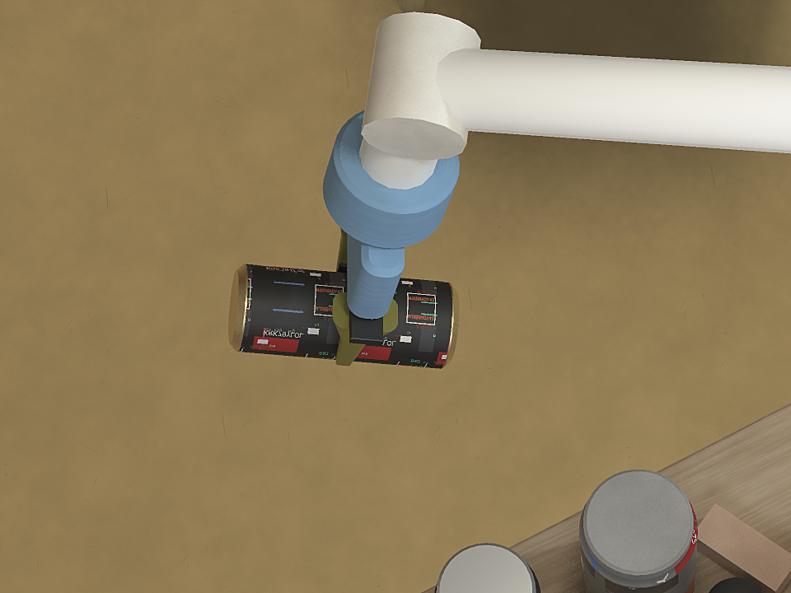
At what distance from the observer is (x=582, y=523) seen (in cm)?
187.5

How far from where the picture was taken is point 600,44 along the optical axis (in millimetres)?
3123

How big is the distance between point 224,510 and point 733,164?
614 mm

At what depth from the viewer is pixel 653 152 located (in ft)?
10.098

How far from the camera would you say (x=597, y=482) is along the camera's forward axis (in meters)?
2.965

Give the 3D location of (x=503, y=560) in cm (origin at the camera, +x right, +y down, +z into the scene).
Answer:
(6.6, 16.2, 187.8)

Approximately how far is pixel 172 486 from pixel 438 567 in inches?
10.80

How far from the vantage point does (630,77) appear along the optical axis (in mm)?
1569

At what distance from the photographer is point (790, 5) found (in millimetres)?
3122

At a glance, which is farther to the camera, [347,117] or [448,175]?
[347,117]

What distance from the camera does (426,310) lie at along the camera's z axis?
1.839 m

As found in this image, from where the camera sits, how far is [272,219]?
10.122 ft

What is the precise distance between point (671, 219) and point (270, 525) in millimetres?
501

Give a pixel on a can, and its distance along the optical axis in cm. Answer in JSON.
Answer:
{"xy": [310, 327], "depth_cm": 182.8}

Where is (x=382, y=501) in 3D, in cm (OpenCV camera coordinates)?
(-1.2, 19.9, 297.5)

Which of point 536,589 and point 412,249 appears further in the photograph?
point 412,249

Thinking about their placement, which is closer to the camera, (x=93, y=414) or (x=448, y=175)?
(x=448, y=175)

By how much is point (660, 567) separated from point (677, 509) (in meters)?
0.037
